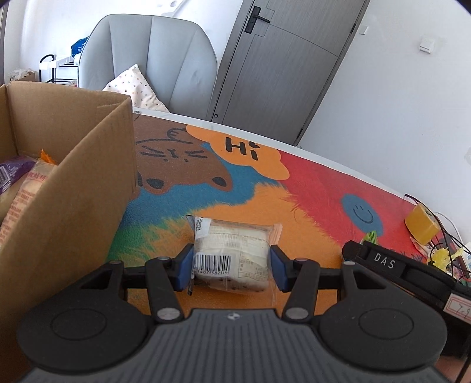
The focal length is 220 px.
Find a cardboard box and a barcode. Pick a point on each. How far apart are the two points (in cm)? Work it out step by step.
Cardboard box: pixel (61, 238), depth ≈ 7.0 cm
Barcode: pixel (206, 264), depth ≈ 13.1 cm
Difference across the image ≈ 6.1 cm
Depth difference = 13.1 - 7.0 = 6.1 cm
Straight-line distance = √(difference across the image² + depth difference²) = √(6.1² + 6.1²) = 8.6 cm
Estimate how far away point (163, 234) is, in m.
0.18
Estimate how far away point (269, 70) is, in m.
1.48
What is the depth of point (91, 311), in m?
0.05
